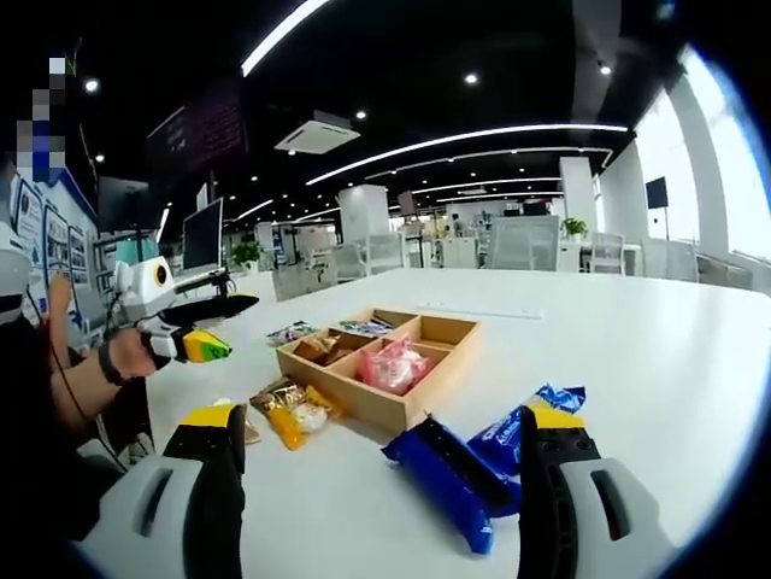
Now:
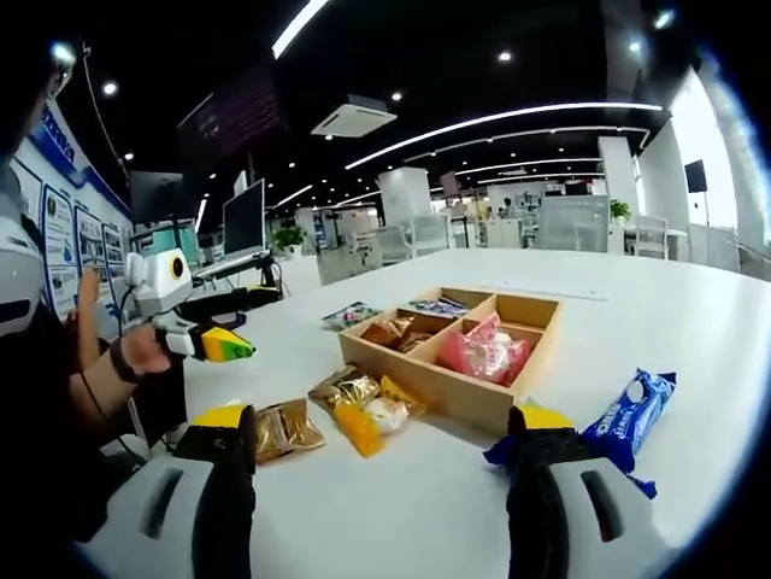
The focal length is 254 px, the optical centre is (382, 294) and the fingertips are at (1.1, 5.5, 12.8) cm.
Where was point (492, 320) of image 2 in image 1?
[404, 339]
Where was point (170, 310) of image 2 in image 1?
[154, 315]
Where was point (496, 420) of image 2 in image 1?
[395, 423]
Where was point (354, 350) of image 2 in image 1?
[287, 364]
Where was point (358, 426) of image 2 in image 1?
[286, 426]
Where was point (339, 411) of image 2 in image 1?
[272, 414]
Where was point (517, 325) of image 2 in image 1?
[432, 343]
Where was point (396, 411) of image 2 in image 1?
[316, 414]
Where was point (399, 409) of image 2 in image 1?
[318, 412]
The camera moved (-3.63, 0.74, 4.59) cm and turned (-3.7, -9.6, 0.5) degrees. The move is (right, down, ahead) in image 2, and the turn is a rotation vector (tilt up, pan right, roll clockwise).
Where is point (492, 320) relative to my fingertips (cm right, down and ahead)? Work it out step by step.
Same point in image 1: (404, 339)
Lens distortion: too large to triangulate
Depth ≈ 23.2 cm
Right of the camera ≈ 10.8 cm
Down from the camera ≈ 2.5 cm
From the fingertips = (right, down, depth) - fingertips = (10.8, 2.5, 23.2) - (1.1, 5.5, 12.8) = (9.7, -3.0, 10.4) cm
Between the fingers? no
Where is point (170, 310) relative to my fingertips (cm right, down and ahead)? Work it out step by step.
Same point in image 1: (154, 315)
Lens distortion: too large to triangulate
Depth ≈ 20.9 cm
Right of the camera ≈ -23.5 cm
Down from the camera ≈ 1.8 cm
From the fingertips = (right, down, depth) - fingertips = (-23.5, 1.8, 20.9) - (1.1, 5.5, 12.8) = (-24.6, -3.7, 8.1) cm
Between the fingers? no
